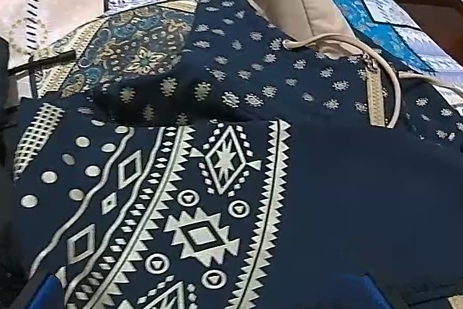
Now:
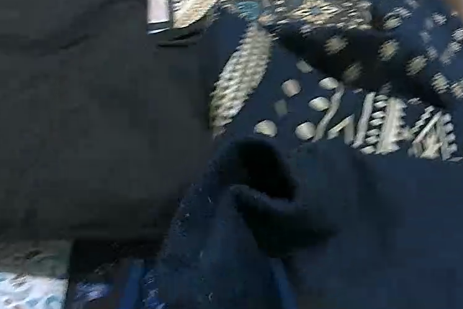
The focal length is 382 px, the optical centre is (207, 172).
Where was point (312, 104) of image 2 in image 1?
[103, 148]
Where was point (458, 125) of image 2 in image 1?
[253, 132]
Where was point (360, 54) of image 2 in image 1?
[149, 96]
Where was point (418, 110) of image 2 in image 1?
[209, 129]
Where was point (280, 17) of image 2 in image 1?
[115, 76]
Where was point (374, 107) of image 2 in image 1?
[165, 137]
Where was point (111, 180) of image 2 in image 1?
out of view
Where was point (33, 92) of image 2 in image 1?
out of view
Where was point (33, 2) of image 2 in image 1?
out of view
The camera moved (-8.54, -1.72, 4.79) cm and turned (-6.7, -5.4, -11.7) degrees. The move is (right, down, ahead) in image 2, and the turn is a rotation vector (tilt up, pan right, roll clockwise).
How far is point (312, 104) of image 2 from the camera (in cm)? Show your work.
Same point in image 1: (103, 148)
Lens distortion: small
Without the rotation = (103, 148) rotated by (6.7, 5.4, 11.7) degrees = (151, 87)
Parallax in x = 151 - 312 = -161 px
Pixels from centre = 151 - 207 = -56 px
Depth = (focal length · move right - pixels from centre · move ahead) / parallax = (382 · (-8.54) - (-56) · 4.79) / (-161) = (-3262.28 - (-268.24)) / (-161) = -2994.04 / (-161) = 18.6 cm
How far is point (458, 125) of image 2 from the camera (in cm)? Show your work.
Same point in image 1: (253, 132)
Lens distortion: too large to triangulate
Depth ≈ 18.6 cm
